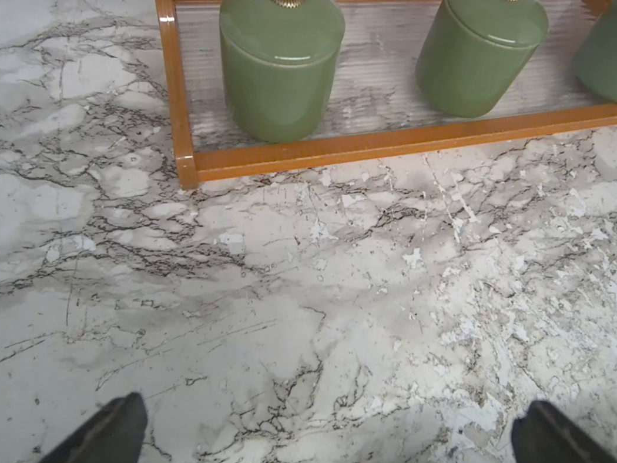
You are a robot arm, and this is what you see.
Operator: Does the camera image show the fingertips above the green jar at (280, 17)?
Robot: No.
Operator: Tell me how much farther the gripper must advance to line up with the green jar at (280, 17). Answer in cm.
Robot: Roughly 17.3cm.
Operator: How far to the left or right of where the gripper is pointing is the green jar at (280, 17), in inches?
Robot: For the green jar at (280, 17): 1.0in to the left.
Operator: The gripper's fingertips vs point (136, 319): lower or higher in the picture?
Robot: The gripper's fingertips are lower in the picture.
